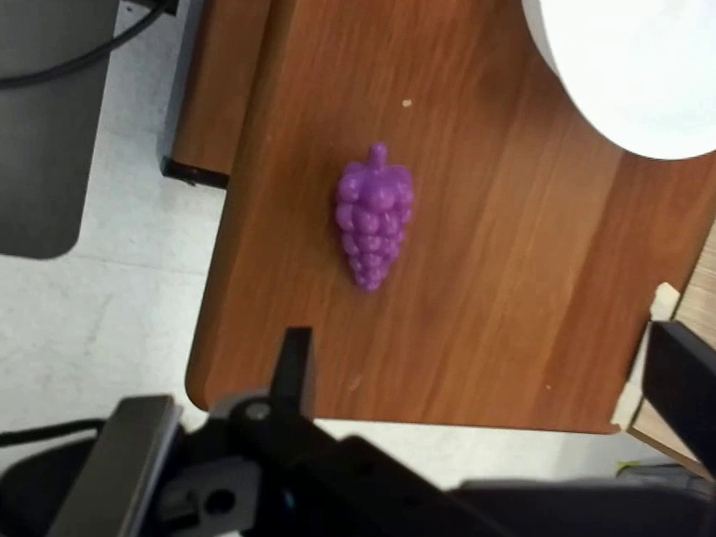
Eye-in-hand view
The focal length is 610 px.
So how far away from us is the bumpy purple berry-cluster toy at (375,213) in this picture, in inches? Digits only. 12.2
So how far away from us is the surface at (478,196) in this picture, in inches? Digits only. 14.7
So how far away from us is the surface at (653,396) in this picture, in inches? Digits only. 6.1
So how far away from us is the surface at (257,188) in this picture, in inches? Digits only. 12.5
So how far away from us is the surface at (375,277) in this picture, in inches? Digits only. 13.4
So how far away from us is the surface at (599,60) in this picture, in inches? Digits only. 13.9
